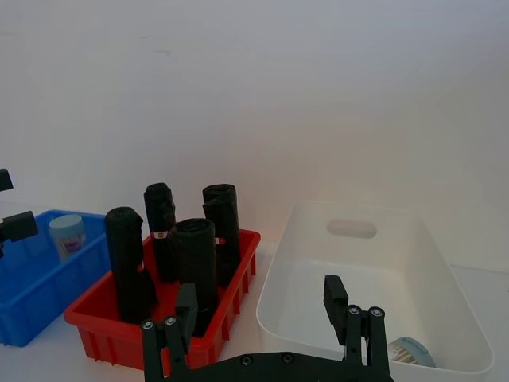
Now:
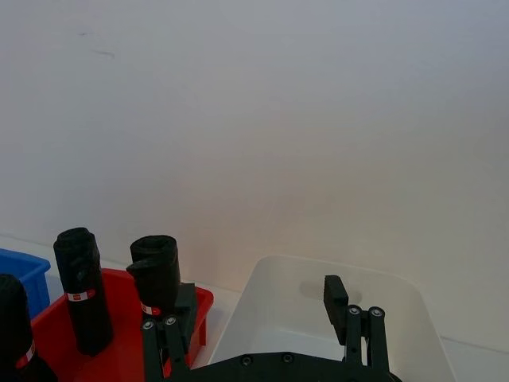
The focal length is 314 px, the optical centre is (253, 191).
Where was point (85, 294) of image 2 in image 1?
[166, 232]
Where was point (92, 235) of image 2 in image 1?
[169, 189]
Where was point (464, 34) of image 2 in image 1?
[446, 19]
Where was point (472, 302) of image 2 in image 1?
[466, 233]
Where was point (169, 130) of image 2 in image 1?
[216, 110]
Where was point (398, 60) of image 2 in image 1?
[397, 42]
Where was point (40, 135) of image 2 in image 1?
[107, 122]
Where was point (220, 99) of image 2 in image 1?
[258, 82]
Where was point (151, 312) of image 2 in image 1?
[218, 242]
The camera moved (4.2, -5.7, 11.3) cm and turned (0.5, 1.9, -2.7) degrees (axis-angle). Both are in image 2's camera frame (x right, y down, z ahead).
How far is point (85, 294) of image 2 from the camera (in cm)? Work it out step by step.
Same point in image 1: (166, 232)
Lens distortion: small
With the camera's turn undone = (166, 232) rotated by (-0.5, -1.9, 2.7) degrees = (153, 231)
Shift in x = 153 - 85 = 68 px
Pixels from centre = 153 - 253 = -100 px
Depth = (focal length * move right - pixels from centre * move ahead) / shift = (314 * 4.2 - (-100) * 11.3) / 68 = (1318.8 - (-1130)) / 68 = 2448.8 / 68 = 36.0 cm
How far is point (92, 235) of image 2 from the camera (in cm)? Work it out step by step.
Same point in image 1: (169, 189)
Lens distortion: small
With the camera's turn undone = (169, 189) rotated by (-0.5, -1.9, 2.7) degrees = (158, 187)
Shift in x = 158 - 92 = 66 px
Pixels from centre = 158 - 253 = -95 px
Depth = (focal length * move right - pixels from centre * move ahead) / shift = (314 * 4.2 - (-95) * 11.3) / 66 = (1318.8 - (-1073.5)) / 66 = 2392.3 / 66 = 36.2 cm
